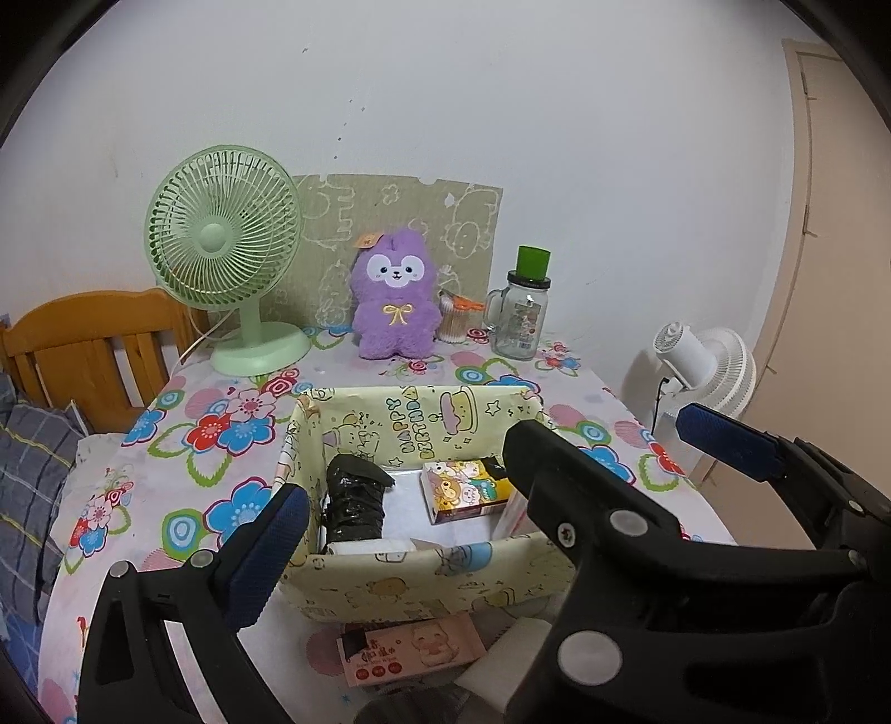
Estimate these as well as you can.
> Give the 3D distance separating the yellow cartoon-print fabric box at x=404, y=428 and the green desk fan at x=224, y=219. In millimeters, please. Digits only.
310
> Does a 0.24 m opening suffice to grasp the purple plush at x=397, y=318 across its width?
Yes
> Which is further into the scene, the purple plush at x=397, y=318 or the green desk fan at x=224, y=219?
purple plush
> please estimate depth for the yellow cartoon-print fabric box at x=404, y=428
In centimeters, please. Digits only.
28.3
